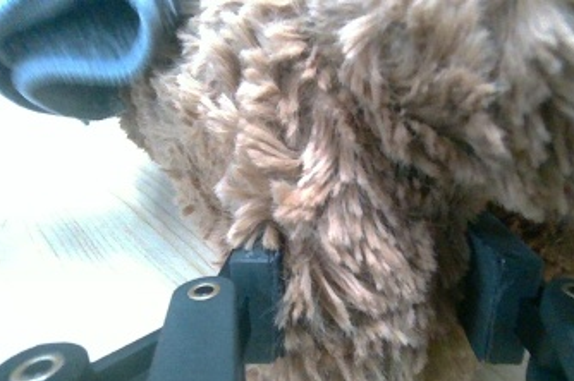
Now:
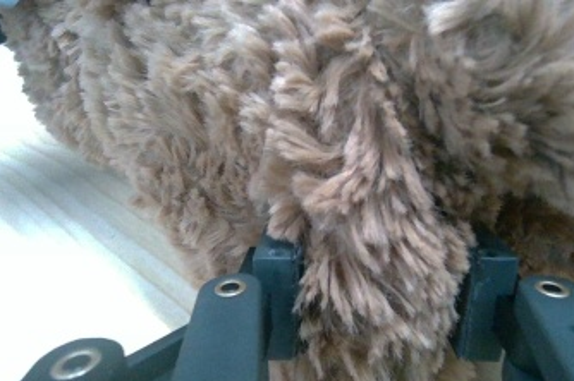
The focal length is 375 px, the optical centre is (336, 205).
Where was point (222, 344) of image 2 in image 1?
on the gripper
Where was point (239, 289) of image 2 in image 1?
on the gripper
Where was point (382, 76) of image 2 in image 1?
moved
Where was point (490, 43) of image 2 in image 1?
moved
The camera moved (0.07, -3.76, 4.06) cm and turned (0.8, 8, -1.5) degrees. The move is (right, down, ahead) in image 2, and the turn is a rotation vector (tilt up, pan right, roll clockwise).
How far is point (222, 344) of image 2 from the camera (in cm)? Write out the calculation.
In image 1: it moves with the camera, so can't triangulate
Depth by eye ≈ 5.7 cm
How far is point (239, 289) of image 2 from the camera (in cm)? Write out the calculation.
In image 1: it moves with the camera, so can't triangulate
Depth by eye ≈ 6.9 cm
